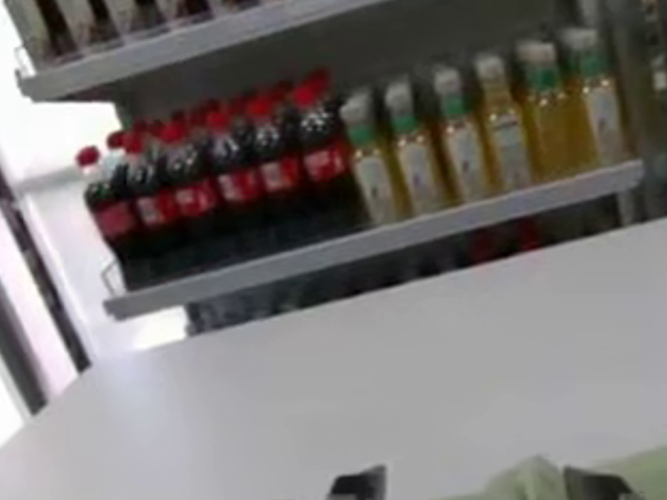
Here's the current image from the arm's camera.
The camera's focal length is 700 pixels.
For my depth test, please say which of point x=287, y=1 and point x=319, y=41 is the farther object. point x=319, y=41
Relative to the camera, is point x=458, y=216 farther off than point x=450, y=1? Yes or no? No.
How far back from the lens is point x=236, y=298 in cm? 145.2
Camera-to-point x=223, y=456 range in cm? 41.4
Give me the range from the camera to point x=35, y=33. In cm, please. 116.3
